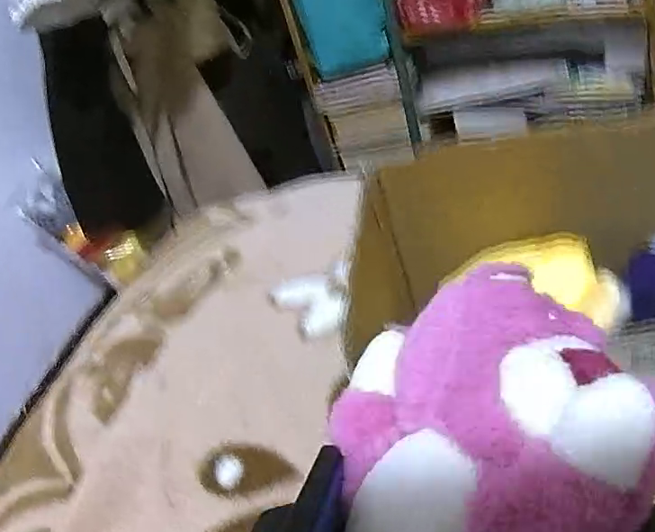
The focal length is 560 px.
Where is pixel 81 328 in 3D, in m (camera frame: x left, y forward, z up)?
(0.599, 1.236, -0.131)

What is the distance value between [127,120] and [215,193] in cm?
25.7

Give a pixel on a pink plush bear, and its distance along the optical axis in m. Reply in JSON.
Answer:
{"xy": [487, 503], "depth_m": 0.077}

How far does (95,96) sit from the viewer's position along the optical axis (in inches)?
38.11

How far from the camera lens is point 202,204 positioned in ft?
3.92

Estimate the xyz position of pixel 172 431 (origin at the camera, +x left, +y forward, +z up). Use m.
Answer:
(0.102, 0.332, -0.100)

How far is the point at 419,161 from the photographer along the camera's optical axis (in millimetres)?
277

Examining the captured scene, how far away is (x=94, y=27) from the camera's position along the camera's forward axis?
91.8cm

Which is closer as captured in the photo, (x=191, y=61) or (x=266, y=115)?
(x=191, y=61)

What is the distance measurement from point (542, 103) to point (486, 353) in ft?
3.38

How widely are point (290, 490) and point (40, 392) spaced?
108.7 centimetres

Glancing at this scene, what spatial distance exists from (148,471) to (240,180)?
2.940 feet

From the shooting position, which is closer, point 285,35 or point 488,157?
point 488,157

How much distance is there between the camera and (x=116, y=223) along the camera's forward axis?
1.09m

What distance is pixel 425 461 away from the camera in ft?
0.28

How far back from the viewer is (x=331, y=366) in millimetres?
332

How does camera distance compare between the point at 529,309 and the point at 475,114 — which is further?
the point at 475,114

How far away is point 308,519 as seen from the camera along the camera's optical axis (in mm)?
87
